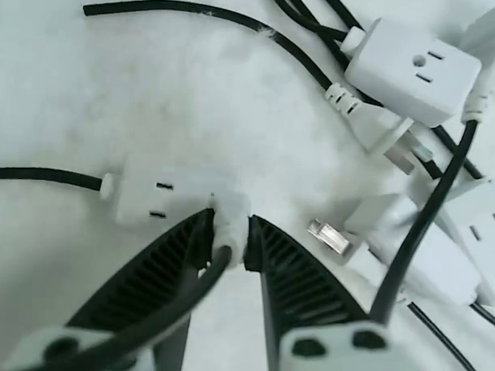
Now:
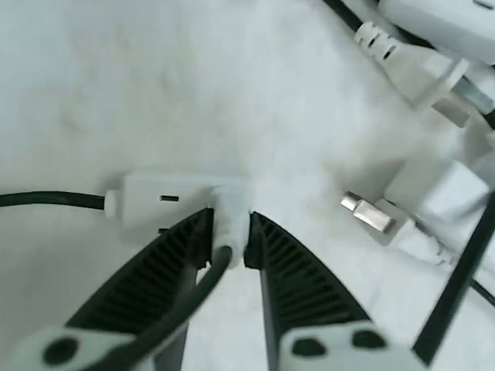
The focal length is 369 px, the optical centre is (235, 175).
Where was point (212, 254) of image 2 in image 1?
on the gripper
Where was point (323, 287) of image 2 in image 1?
on the gripper
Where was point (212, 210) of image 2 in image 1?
on the gripper
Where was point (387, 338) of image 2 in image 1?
on the gripper
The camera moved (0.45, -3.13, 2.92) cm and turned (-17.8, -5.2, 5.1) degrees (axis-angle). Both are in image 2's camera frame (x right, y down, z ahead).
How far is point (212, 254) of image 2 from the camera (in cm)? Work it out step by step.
Same point in image 1: it moves with the camera, so can't triangulate
Estimated depth ≈ 12.1 cm
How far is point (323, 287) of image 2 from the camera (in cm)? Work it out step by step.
Same point in image 1: it moves with the camera, so can't triangulate
Estimated depth ≈ 9.6 cm
